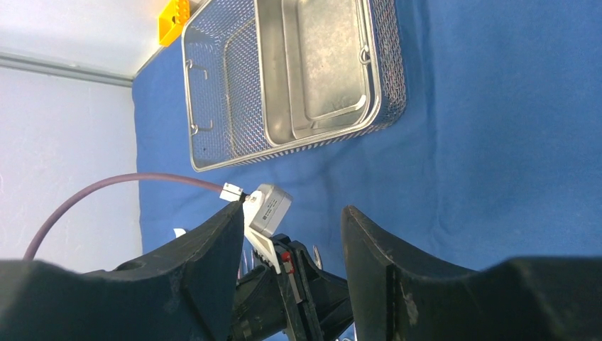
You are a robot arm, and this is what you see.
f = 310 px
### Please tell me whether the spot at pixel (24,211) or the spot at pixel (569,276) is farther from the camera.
The spot at pixel (24,211)

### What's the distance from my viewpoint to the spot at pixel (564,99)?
0.220 m

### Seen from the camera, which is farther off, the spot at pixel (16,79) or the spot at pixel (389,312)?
The spot at pixel (16,79)

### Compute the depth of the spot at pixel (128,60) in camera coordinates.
0.860 m

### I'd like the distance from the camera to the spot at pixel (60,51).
0.779 m

